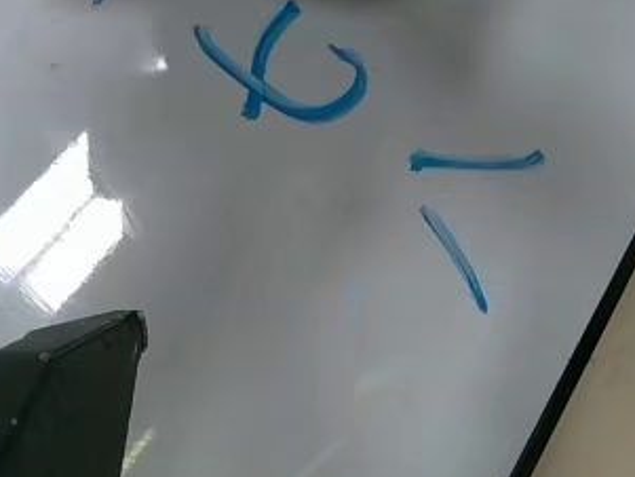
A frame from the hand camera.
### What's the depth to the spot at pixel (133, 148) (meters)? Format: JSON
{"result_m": 0.171}

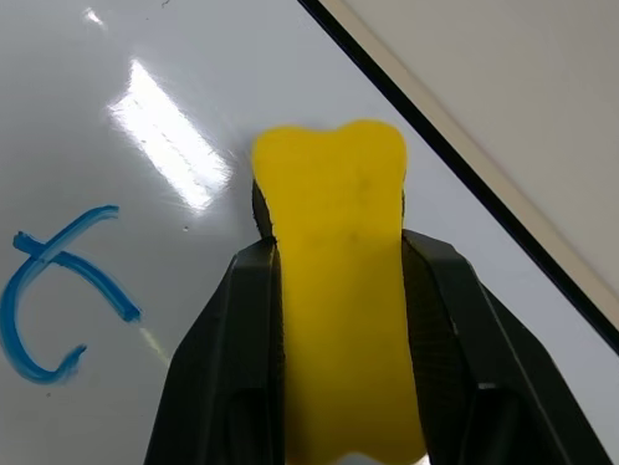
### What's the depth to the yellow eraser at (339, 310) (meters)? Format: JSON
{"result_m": 0.092}

